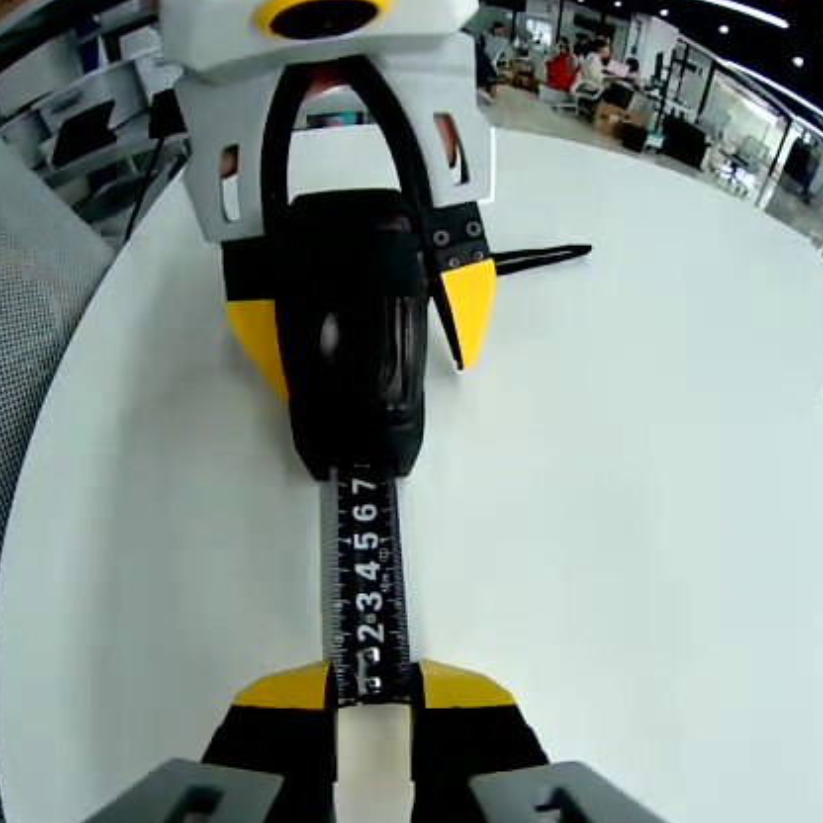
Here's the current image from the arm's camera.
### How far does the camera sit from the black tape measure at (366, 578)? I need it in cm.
12.5 centimetres

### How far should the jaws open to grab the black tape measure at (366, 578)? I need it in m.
0.021 metres

